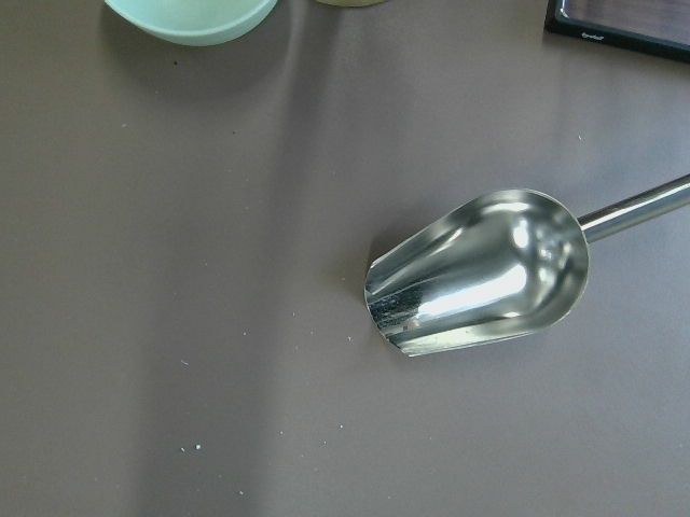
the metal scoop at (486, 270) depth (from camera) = 34cm
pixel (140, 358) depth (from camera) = 35cm
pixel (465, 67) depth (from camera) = 37cm
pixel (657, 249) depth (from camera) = 37cm
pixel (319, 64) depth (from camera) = 36cm
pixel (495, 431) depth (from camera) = 36cm
